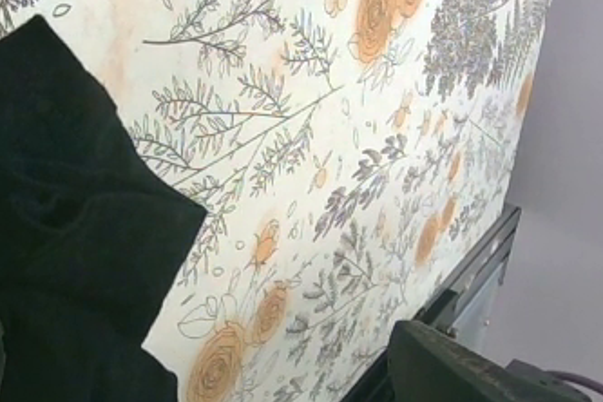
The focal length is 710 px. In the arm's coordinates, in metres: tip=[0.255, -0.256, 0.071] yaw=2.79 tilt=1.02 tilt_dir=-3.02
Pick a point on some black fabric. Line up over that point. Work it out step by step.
Black fabric: pixel (22, 214)
Where the gripper would land: (77, 288)
Offset right in the image ≈ -0.014 m
Offset up in the image ≈ 0.025 m
Image right, in the arm's axes = (cos(yaw), sin(yaw)) = (cos(2.79), sin(2.79)) = (-0.939, 0.344)
Image up, in the arm's axes = (-sin(yaw), cos(yaw)) = (-0.344, -0.939)
Move = offset right × image right + offset up × image up = -0.014 × (-0.939, 0.344) + 0.025 × (-0.344, -0.939) = (0.005, -0.028) m
Goal = tip + move = (0.255, -0.256) + (0.005, -0.028) = (0.260, -0.284) m
Distance to move = √(0.005² + (-0.028)²) = 0.028 m
Already lined up (within 0.02 m)? 0.028 ≥ 0.02, so no
